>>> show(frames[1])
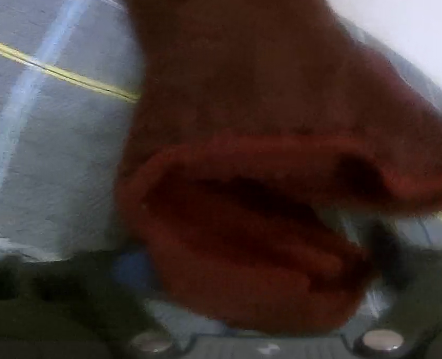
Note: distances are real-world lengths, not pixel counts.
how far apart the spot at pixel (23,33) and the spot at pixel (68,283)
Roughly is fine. 182 mm
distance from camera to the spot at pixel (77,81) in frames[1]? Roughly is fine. 205 mm
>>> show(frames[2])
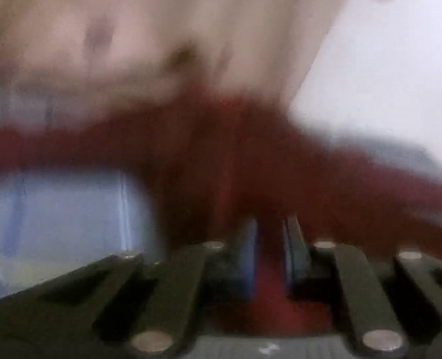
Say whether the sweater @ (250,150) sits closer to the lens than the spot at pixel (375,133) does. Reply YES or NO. YES
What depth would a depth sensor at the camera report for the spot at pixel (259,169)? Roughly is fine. 479 mm
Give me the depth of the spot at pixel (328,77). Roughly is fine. 769 mm
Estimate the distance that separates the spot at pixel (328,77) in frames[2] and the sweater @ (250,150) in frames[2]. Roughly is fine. 353 mm
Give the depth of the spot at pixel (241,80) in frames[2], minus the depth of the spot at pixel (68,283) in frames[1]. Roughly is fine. 653 mm
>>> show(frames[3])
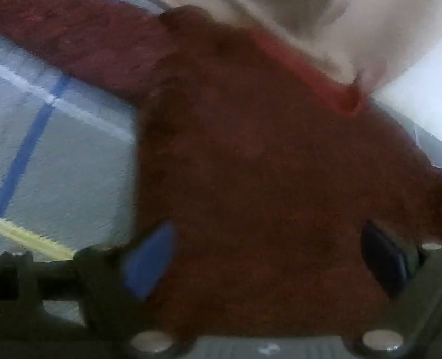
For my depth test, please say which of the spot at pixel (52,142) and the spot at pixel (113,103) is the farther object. the spot at pixel (113,103)
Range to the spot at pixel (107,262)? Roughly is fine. 93 mm
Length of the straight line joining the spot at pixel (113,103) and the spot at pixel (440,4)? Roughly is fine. 520 mm
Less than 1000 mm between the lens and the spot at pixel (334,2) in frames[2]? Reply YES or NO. YES
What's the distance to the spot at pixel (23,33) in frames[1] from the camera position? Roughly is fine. 202 mm
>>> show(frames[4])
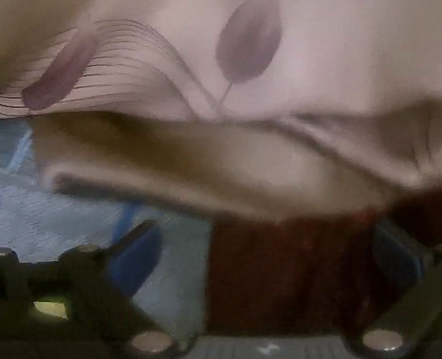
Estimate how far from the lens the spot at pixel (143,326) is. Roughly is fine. 69 mm
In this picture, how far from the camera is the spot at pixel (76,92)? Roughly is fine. 291 mm
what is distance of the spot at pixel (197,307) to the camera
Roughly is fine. 211 mm
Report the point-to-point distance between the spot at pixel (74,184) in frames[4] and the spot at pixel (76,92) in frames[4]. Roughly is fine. 84 mm
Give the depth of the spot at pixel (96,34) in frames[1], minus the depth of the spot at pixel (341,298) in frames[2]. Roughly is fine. 163 mm
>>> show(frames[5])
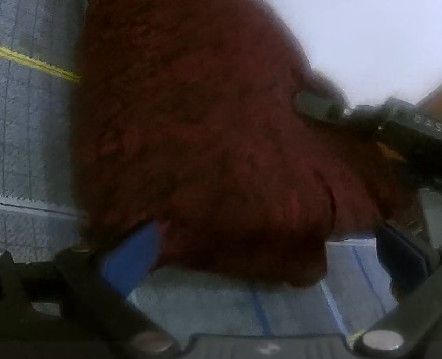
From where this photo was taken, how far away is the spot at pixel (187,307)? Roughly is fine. 214 mm
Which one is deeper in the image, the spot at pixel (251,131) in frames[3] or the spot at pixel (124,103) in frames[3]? the spot at pixel (251,131) in frames[3]
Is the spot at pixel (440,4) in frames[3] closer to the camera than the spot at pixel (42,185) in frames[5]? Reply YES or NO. NO
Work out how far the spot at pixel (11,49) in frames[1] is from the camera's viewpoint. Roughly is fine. 189 mm
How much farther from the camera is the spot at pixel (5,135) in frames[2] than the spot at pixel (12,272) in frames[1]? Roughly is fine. 307 mm
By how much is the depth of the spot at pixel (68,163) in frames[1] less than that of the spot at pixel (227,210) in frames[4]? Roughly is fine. 99 mm
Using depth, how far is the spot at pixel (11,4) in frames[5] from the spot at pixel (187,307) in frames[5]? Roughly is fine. 242 mm
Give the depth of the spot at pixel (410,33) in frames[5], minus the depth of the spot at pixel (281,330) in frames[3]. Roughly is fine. 399 mm
